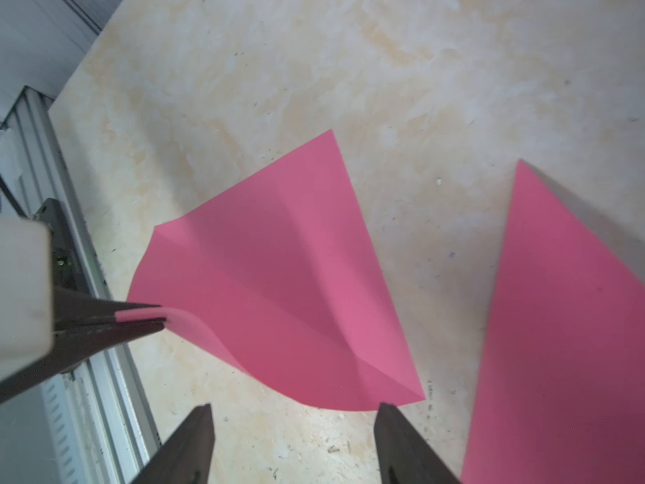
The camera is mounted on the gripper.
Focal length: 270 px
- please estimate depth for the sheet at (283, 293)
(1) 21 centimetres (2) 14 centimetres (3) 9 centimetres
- (1) 21 centimetres
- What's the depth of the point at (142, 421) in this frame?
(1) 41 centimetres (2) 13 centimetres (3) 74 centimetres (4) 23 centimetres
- (4) 23 centimetres
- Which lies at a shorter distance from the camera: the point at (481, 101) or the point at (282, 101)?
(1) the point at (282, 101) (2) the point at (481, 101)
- (2) the point at (481, 101)
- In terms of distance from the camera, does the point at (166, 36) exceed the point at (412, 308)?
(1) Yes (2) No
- (1) Yes
